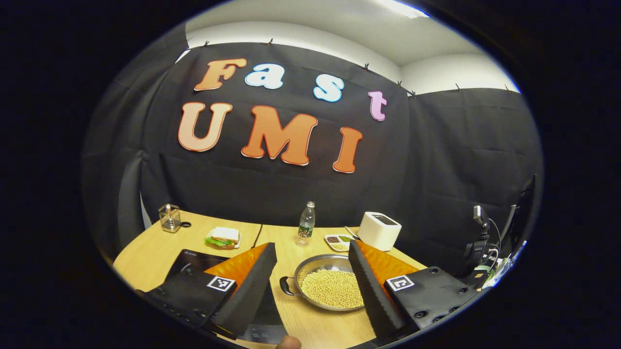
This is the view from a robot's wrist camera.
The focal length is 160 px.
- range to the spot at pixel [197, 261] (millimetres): 292
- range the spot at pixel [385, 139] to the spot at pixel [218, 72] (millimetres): 1204
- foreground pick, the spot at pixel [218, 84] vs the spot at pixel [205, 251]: spot at pixel [205, 251]
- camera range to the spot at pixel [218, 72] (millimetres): 611
